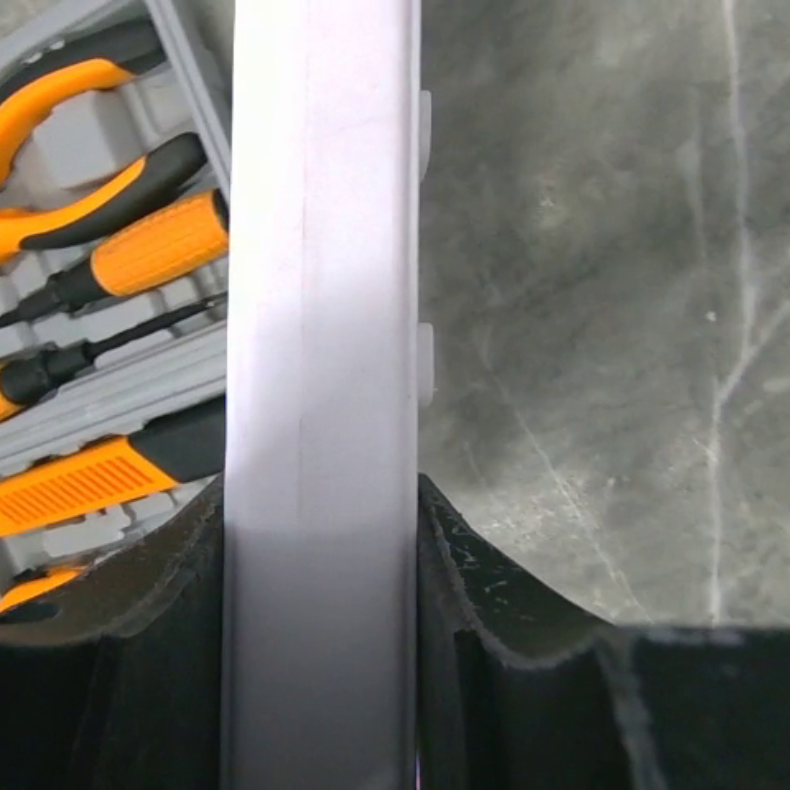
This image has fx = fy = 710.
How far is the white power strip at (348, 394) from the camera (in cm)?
10.8
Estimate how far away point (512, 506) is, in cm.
25.0
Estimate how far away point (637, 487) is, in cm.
23.6
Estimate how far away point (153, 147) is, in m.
0.246
